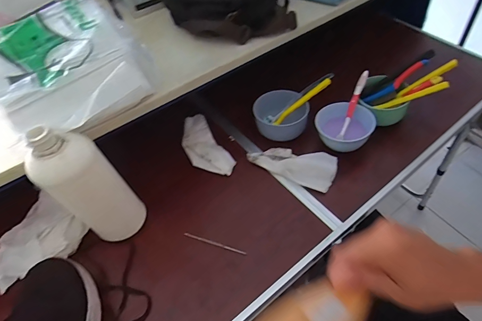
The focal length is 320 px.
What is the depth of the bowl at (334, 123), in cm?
63.1
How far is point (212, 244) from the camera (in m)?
0.528
